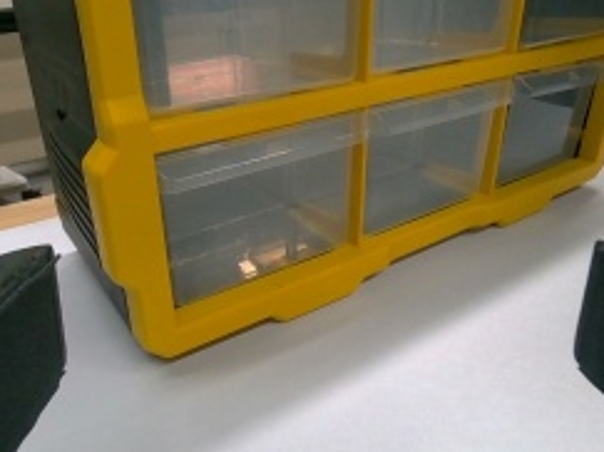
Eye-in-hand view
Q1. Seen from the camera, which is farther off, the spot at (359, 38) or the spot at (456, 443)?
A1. the spot at (359, 38)

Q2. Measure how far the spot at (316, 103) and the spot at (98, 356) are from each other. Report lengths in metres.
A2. around 0.17 m

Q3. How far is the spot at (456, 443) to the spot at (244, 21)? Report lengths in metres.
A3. around 0.20 m

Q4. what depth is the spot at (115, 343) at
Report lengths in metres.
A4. around 0.28 m

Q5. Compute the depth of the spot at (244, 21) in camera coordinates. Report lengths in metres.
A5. around 0.23 m

